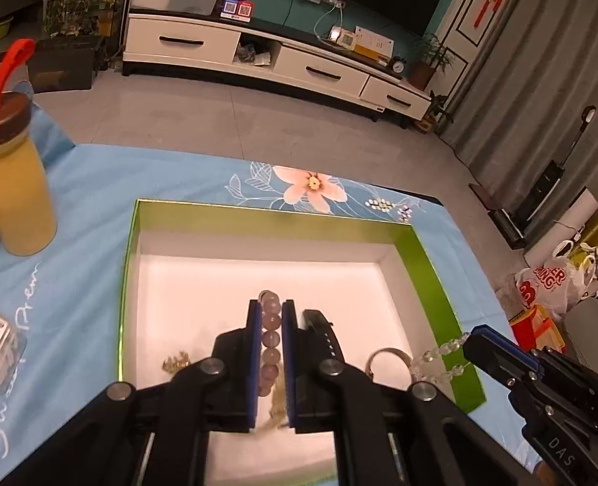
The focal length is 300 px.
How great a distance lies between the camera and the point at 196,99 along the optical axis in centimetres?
131.9

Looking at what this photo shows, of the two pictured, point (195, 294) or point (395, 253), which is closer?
point (195, 294)

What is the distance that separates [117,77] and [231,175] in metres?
1.461

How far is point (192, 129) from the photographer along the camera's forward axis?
45.59 inches

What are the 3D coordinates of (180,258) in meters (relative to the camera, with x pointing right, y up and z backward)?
(-0.109, -0.015, -0.262)

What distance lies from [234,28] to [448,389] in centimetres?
163.1

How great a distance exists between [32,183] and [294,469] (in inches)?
12.20

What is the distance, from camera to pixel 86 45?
93.4cm

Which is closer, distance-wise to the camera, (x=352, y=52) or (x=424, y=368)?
(x=424, y=368)

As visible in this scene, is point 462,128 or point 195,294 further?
point 462,128

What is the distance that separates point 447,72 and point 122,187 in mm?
2622

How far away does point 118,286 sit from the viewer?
0.724ft

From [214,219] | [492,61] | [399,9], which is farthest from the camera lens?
[492,61]

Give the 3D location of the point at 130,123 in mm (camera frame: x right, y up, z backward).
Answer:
(-688, 493, -1034)

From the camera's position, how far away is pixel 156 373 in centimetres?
19.3

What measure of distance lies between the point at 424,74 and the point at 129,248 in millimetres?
2389

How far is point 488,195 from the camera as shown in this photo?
199.5 cm

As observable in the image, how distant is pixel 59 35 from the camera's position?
0.918 m

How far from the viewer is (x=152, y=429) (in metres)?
0.062

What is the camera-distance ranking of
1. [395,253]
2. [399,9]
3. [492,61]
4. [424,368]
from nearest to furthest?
1. [424,368]
2. [395,253]
3. [399,9]
4. [492,61]

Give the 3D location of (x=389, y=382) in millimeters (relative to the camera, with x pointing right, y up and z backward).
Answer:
(91, -136, -264)

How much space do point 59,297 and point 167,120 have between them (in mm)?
1161

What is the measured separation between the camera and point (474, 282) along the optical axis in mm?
432
